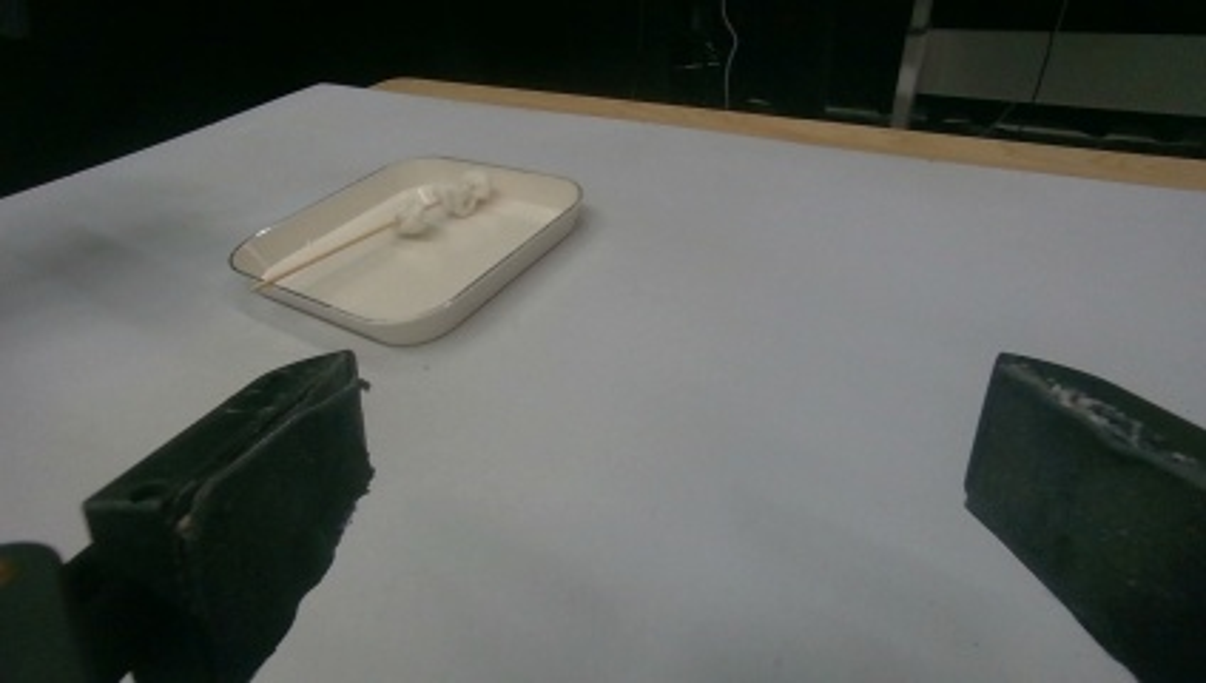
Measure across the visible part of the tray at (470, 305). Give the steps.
True size: about 15.9 cm
Edge pixels: (297, 309), (562, 176)
Size in pixels = sqrt((562 - 297)^2 + (309 - 176)^2) = 297 px
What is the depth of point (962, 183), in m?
0.346
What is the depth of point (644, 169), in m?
0.402
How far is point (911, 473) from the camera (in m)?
0.197
